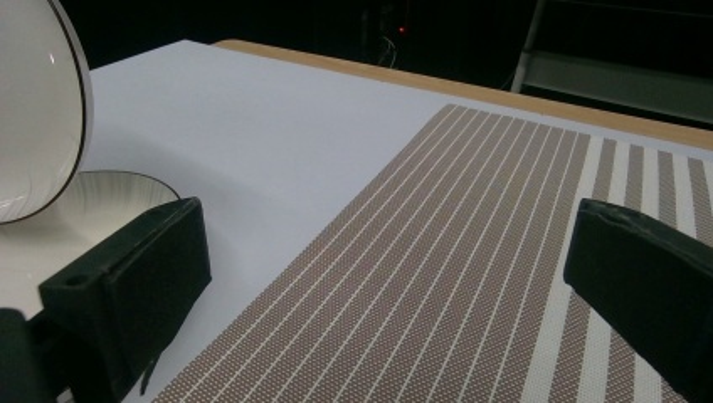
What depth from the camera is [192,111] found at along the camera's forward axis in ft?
1.40

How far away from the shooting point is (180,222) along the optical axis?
77 millimetres

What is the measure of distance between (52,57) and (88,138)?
0.164ft

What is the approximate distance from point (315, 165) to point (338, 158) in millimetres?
24

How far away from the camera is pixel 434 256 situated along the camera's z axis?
246 millimetres

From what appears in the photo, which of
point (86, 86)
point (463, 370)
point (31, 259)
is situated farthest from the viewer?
point (31, 259)

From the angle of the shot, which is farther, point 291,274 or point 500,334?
point 291,274

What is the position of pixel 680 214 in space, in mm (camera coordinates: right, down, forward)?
(242, 10, 270)

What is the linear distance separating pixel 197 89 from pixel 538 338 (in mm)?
468

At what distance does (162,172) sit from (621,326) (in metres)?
0.35

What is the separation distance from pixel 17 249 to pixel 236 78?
0.33 meters

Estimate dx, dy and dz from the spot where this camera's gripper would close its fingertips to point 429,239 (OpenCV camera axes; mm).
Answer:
(43, 20, 145)

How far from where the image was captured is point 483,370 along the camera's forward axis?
0.18 metres

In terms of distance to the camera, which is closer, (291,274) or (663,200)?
(291,274)

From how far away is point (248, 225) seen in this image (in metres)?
0.27

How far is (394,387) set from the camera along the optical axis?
18.0 centimetres

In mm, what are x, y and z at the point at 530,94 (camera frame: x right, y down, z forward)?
(758, -462, 1580)

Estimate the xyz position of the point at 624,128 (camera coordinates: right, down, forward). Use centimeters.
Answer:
(30.5, -8.3, 41.1)

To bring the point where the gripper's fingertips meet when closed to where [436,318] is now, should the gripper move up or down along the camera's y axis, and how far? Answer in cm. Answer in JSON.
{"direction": "down", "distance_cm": 6.1}

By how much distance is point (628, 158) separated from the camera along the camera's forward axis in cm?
32.9

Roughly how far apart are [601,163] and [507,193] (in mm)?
105

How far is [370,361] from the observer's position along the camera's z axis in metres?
0.19

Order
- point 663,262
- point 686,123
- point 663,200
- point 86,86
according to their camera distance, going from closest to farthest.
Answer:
point 663,262 → point 86,86 → point 663,200 → point 686,123

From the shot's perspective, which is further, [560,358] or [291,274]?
[291,274]

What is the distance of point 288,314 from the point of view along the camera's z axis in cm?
21.4

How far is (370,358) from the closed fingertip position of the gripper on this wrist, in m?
0.11

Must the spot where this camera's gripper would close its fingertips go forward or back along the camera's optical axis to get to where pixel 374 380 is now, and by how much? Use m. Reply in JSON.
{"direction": "forward", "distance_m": 0.071}
